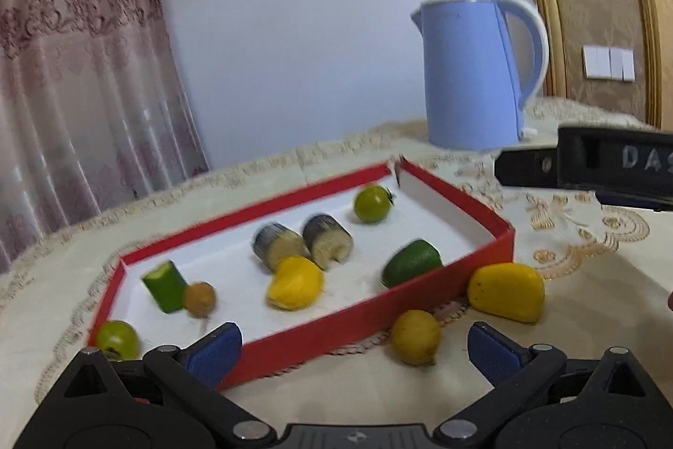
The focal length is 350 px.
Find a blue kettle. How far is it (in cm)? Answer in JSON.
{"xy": [475, 98], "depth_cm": 45.0}
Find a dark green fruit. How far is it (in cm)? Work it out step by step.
Location: (418, 258)
Edge pixels: (382, 273), (436, 249)
Size in pixels = √((436 - 382)² + (273 - 249)²) = 59 px
Real size ≈ 3.9 cm
Depth = focal length · real size / size in pixels = 350 · 3.9 / 59 = 23.1 cm
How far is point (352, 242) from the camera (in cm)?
28.3
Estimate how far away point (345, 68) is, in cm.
108.3
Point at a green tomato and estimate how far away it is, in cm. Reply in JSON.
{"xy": [116, 337], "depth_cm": 20.2}
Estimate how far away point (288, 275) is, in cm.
24.5
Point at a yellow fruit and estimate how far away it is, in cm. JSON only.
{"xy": [504, 290], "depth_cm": 19.7}
